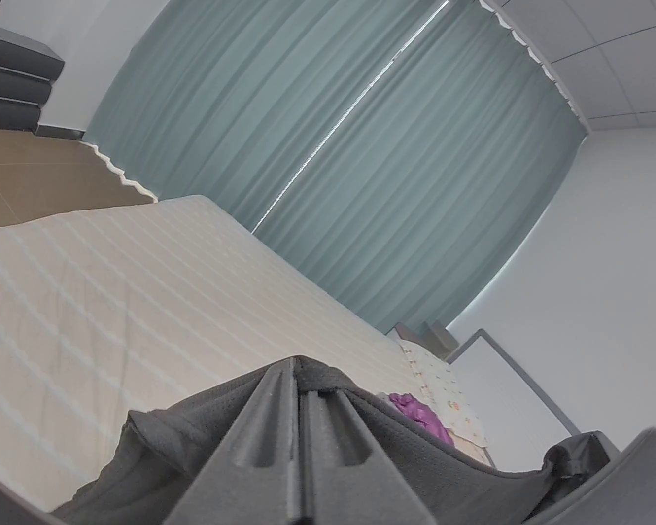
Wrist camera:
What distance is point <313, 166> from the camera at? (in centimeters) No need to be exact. 158
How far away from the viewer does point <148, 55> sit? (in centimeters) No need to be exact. 122
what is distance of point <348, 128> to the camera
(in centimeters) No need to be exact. 152
